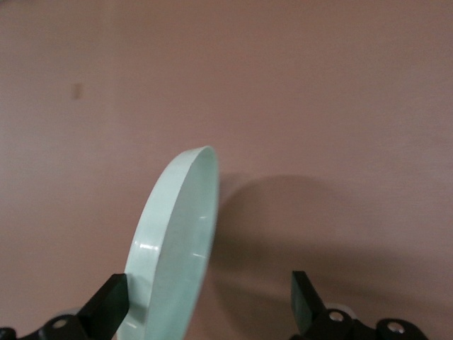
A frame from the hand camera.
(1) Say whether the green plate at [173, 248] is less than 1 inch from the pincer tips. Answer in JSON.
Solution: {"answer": false}
